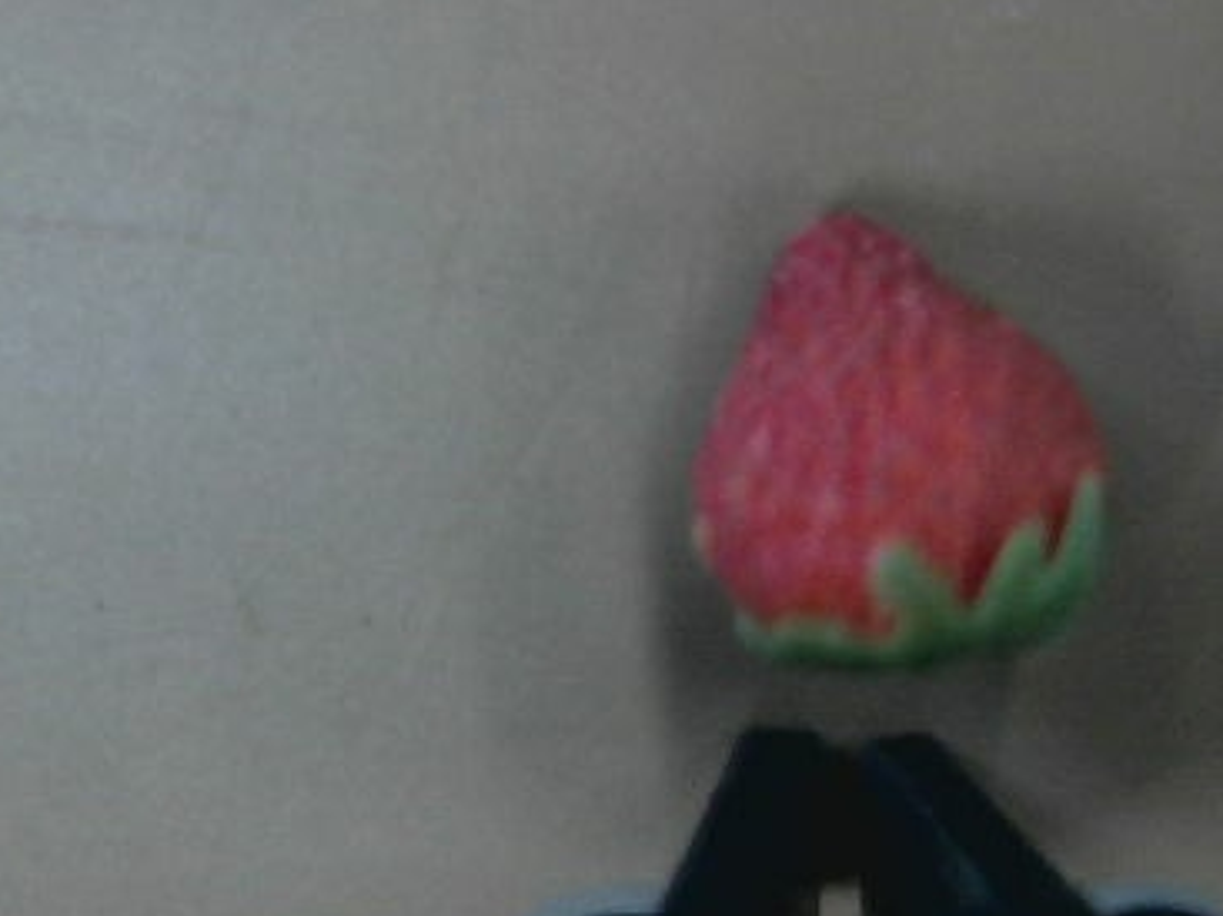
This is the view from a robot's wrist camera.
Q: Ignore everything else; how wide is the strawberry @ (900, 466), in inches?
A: About 1.4 inches, judging by the image.
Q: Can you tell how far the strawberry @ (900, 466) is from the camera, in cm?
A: 12.4 centimetres, roughly.
